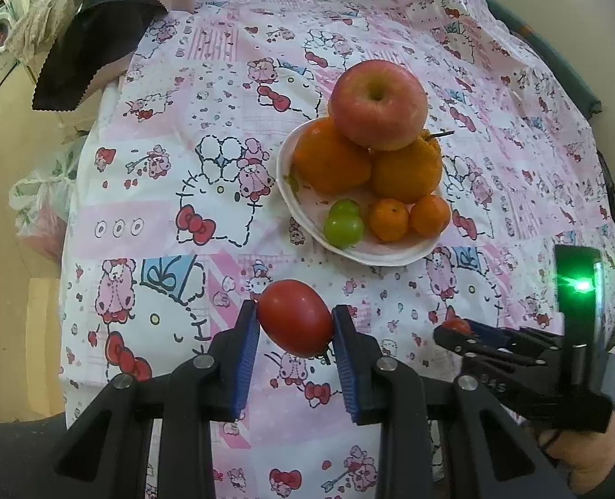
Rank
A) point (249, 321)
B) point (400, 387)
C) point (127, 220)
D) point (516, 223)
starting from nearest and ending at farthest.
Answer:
point (400, 387) < point (249, 321) < point (127, 220) < point (516, 223)

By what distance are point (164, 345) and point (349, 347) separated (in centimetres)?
17.2

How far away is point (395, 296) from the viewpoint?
0.874ft

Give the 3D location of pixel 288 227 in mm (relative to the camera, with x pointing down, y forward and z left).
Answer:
(-21, 260, 18)

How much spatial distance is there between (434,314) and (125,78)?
0.518 meters

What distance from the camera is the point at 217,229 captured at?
0.244 metres

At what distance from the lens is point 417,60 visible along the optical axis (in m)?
0.441

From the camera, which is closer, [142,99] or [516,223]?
[142,99]

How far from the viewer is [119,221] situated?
0.225 metres

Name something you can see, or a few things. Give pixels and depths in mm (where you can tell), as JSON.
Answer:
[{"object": "white plate", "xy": [386, 253], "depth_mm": 265}, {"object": "red oval tomato", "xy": [295, 316], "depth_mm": 109}, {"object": "red apple", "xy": [377, 104], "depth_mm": 185}, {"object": "plastic bag", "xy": [43, 206]}, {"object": "pink cartoon-print cloth", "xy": [186, 206], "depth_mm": 245}]

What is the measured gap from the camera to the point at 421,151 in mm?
230

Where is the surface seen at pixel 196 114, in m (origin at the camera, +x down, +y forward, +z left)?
(-0.165, 0.285, 0.134)

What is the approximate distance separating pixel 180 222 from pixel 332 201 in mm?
157

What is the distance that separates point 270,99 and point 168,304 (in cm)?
28.0

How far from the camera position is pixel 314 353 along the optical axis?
4.53 inches

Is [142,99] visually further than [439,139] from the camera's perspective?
No

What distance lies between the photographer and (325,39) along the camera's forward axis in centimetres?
41.4

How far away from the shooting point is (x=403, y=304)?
26.5 centimetres
